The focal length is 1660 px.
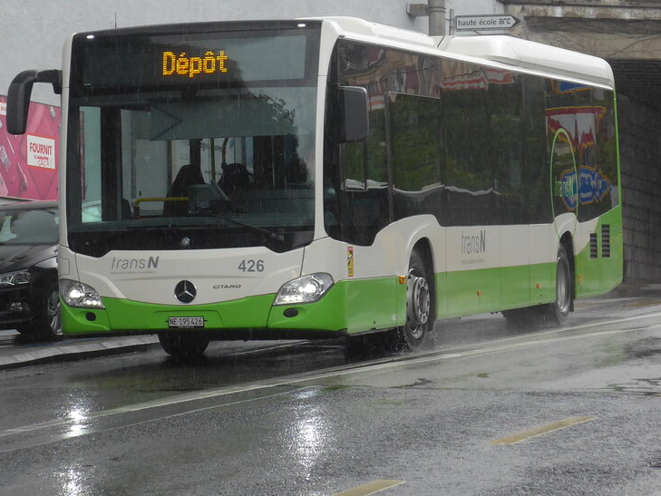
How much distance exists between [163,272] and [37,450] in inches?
178

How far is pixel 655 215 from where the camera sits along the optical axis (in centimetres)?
4585

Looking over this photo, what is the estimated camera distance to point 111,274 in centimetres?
1331

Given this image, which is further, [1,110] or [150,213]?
[1,110]

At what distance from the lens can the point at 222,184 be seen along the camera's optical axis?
43.1ft

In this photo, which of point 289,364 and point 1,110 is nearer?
point 289,364

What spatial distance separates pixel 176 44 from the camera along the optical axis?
13484 mm

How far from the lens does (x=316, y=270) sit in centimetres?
1309

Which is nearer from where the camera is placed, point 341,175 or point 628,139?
point 341,175

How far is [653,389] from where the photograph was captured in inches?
439

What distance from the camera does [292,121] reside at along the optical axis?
13228 mm

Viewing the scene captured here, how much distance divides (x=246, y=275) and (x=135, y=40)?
2.23m

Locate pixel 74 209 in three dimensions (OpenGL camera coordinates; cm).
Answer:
(-210, 32, -1354)

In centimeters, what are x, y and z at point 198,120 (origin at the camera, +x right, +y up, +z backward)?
(-106, 102, -1323)

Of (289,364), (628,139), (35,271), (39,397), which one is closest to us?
(39,397)

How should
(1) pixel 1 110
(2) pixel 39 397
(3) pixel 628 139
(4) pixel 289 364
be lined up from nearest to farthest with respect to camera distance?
(2) pixel 39 397
(4) pixel 289 364
(1) pixel 1 110
(3) pixel 628 139

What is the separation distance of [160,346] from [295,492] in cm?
1055

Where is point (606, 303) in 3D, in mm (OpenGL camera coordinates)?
(4143, -830, -25166)

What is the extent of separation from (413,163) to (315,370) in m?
2.48

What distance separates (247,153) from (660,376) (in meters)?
3.65

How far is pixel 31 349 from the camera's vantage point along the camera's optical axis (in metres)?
16.2

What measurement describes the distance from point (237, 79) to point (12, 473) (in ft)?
19.7

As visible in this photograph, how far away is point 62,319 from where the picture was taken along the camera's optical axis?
1362cm
